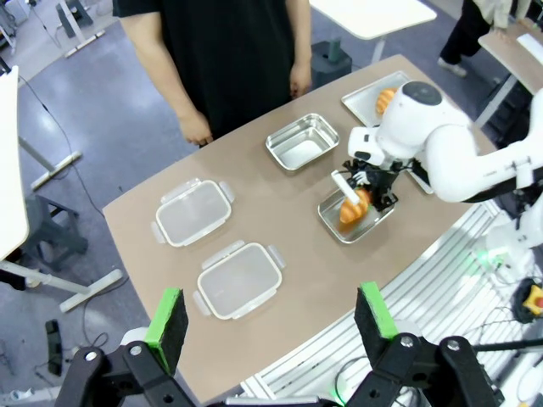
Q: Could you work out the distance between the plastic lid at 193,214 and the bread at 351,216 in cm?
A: approx 40.2 cm
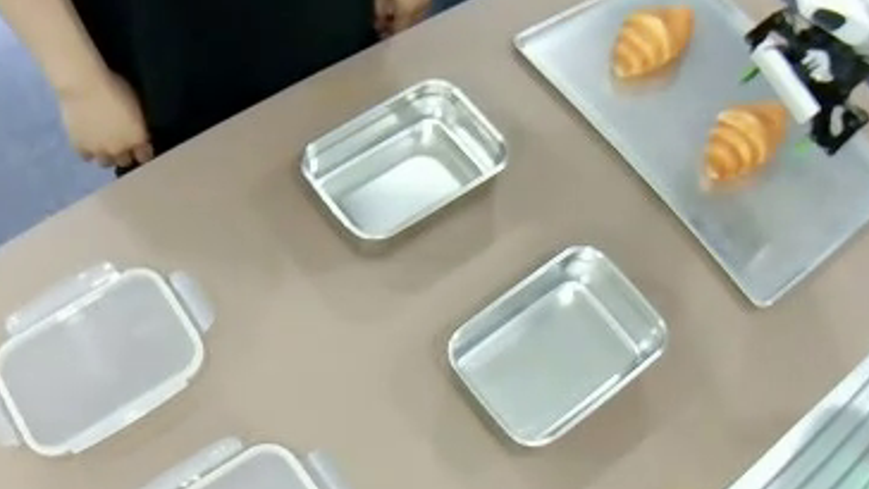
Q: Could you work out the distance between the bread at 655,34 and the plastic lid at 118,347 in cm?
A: approx 67.4 cm
